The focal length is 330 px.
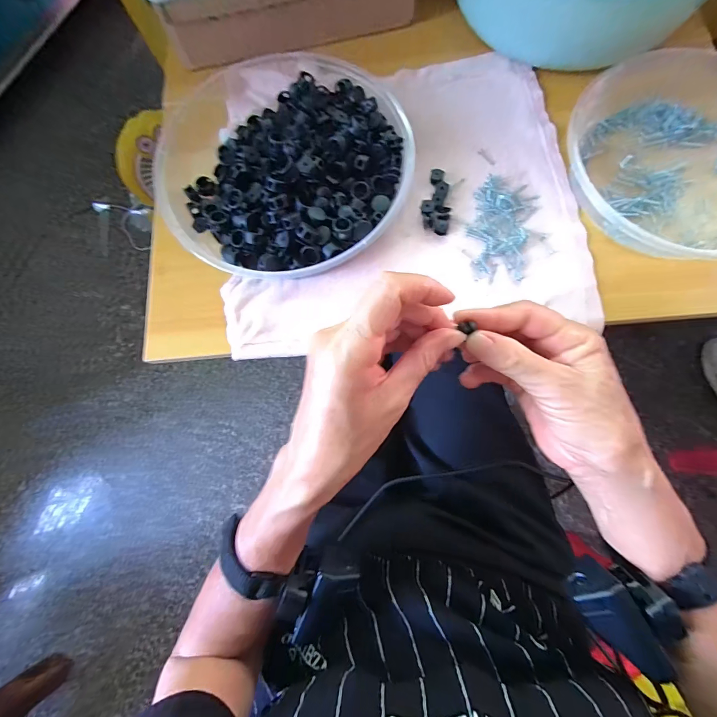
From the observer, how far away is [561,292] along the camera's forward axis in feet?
0.971

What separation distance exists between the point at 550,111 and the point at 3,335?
128.6 centimetres

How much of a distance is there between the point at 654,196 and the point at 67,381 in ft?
3.880

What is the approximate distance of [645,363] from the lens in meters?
0.814

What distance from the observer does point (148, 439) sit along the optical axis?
0.819 meters

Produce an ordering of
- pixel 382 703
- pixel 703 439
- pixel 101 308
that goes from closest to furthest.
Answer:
1. pixel 382 703
2. pixel 703 439
3. pixel 101 308

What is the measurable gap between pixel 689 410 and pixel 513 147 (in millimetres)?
805

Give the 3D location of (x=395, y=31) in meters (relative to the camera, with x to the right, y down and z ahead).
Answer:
(0.041, -0.370, 0.376)

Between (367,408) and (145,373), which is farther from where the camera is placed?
(145,373)

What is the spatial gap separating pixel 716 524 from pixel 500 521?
2.344ft

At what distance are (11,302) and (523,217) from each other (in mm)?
1257

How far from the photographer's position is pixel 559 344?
0.684 ft

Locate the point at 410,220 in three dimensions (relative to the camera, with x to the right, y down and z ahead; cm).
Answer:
(4.9, -13.2, 31.7)

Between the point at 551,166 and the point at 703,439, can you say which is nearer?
the point at 551,166

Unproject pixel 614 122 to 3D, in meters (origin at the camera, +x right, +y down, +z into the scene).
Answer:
(0.249, -0.230, 0.324)

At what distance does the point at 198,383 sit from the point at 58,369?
372 millimetres

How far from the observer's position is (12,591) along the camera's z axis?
29.44 inches

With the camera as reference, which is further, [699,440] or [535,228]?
[699,440]

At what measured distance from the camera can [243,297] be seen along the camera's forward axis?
0.308 metres

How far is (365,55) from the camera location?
38.1 centimetres

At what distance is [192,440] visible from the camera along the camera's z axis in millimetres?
822

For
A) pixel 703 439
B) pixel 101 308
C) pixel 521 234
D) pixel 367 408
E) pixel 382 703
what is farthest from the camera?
pixel 101 308

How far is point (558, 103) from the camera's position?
0.337 metres
